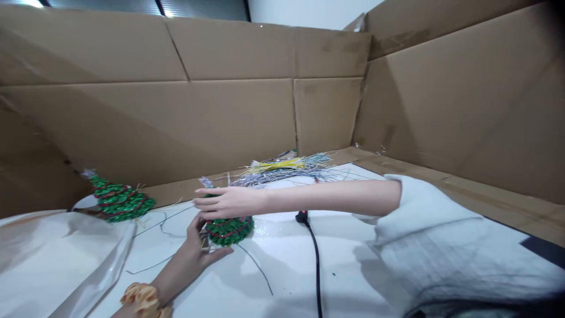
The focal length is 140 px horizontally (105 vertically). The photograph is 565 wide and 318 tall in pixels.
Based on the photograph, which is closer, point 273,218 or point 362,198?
point 362,198

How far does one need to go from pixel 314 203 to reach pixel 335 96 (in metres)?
0.639

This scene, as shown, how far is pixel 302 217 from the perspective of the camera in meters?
0.322

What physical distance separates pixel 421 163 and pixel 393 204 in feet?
1.727

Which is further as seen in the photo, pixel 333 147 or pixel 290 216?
pixel 333 147

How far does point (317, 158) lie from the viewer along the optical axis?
0.659 m

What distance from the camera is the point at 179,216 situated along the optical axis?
1.249 feet

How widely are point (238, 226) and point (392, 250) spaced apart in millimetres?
256

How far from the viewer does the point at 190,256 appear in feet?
0.780

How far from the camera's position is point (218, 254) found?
0.257 meters

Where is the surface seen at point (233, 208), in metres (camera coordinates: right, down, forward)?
(-0.073, 0.100, 0.213)

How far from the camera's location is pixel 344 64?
53.6cm

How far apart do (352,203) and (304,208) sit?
0.218ft

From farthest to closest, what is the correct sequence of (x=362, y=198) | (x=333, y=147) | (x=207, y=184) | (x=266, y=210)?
(x=333, y=147)
(x=207, y=184)
(x=266, y=210)
(x=362, y=198)

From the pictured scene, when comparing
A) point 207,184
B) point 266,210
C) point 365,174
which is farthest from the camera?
point 365,174

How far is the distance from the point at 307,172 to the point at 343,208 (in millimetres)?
352

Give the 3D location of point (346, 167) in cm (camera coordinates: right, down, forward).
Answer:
(27.2, 4.0, 57.6)

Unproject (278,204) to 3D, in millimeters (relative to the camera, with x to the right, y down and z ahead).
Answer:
(-4, 87, 205)

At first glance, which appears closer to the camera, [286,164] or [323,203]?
[323,203]

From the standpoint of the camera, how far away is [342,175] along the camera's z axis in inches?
20.32

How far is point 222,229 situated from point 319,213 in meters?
0.228

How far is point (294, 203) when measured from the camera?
0.661ft

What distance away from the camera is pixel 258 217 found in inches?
13.94
